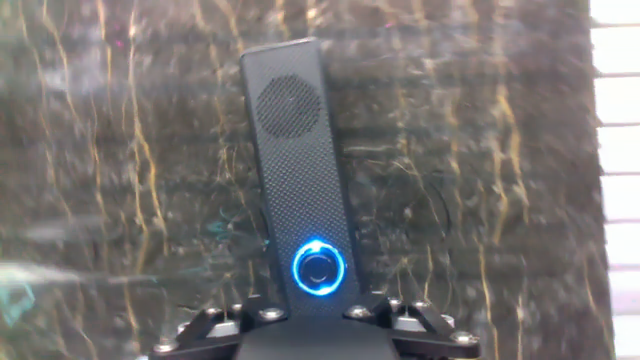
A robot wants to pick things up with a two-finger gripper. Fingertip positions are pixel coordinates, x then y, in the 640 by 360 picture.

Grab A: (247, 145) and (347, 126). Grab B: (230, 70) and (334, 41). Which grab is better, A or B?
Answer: A

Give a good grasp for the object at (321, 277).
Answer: [[252, 184], [357, 164]]

